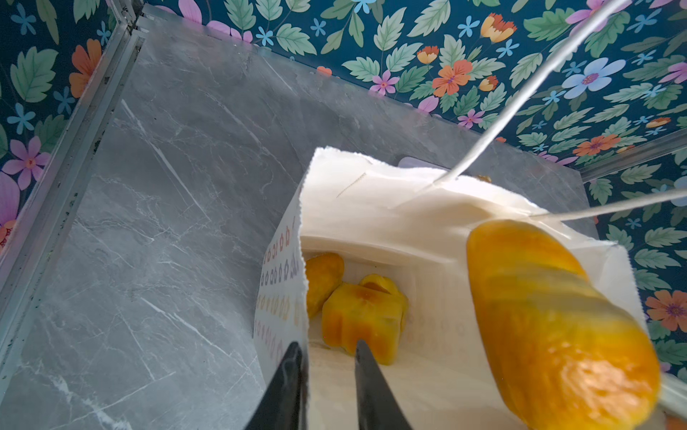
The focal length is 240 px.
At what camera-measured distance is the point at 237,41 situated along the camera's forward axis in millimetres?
441

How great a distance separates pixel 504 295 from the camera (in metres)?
0.116

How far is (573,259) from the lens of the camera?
0.410ft

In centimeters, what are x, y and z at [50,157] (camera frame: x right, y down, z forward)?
(-38.7, -7.8, 33.2)

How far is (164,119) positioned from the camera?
0.352m

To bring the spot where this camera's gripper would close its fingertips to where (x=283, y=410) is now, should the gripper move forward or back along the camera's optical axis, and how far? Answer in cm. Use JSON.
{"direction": "back", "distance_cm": 3.1}

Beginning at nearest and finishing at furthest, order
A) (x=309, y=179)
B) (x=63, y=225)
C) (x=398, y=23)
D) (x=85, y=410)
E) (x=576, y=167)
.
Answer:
1. (x=309, y=179)
2. (x=85, y=410)
3. (x=63, y=225)
4. (x=398, y=23)
5. (x=576, y=167)

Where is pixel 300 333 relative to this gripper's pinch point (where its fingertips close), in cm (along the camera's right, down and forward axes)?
(-1.0, -0.9, -0.2)

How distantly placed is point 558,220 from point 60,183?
0.535 meters

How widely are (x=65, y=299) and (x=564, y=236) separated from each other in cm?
46.2

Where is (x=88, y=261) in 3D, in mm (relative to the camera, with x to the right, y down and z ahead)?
(-280, 48, 279)

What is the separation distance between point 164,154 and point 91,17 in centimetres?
23.7

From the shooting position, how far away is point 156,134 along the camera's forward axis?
0.343 metres

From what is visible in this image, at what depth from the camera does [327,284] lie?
315 mm

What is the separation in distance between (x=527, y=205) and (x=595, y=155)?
0.856 metres

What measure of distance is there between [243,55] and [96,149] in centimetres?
26.7

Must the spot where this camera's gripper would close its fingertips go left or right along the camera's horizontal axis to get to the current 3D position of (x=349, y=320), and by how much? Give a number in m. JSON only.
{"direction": "right", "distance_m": 0.024}

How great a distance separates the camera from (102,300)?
27.3cm

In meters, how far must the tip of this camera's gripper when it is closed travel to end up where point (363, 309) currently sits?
0.201

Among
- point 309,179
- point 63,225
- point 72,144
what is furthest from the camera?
point 72,144

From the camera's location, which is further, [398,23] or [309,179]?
[398,23]

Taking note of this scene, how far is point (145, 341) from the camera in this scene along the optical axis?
276 millimetres

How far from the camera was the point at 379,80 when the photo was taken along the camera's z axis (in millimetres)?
519

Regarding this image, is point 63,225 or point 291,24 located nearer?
point 63,225

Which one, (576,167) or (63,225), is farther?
(576,167)

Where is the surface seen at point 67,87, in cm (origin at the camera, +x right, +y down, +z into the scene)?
(-37.4, -17.4, 34.2)

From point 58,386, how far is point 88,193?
19.8cm
